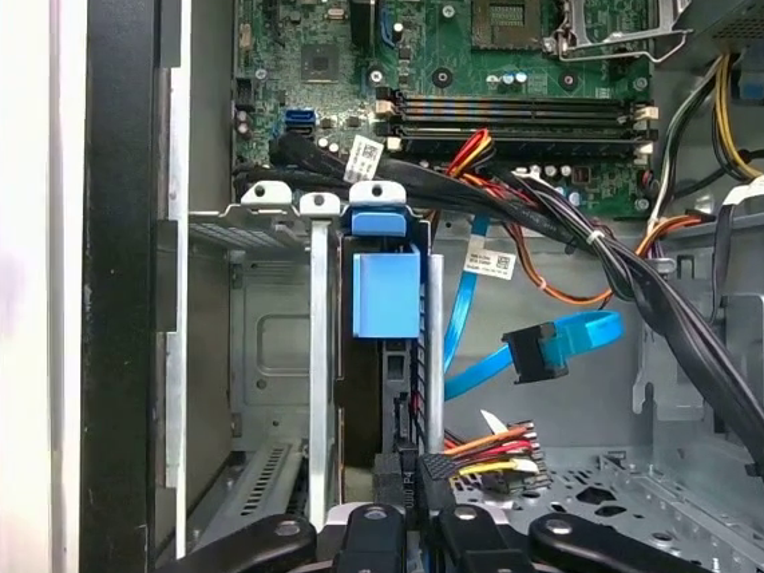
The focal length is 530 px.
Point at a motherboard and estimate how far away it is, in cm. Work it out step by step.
Position in the image: (411, 48)
Opposite edges: (234, 83), (649, 83)
Apparent span = 649 − 234 = 415 px
Actual span ≈ 24.1 cm
Depth = focal length × actual span / apparent span = 530 × 24.1 / 415 = 30.8 cm
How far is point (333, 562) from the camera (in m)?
0.09
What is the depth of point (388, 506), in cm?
11.9
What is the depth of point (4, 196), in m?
0.32
